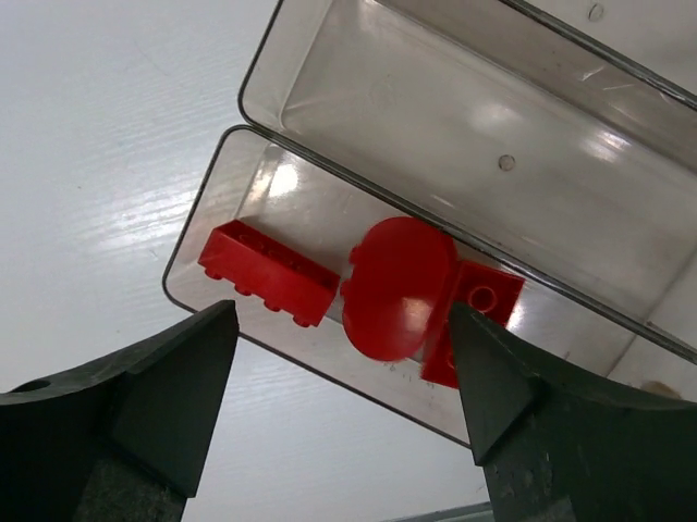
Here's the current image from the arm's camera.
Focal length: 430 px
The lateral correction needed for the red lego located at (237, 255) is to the left.
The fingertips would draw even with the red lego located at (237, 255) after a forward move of 4.5 centimeters.
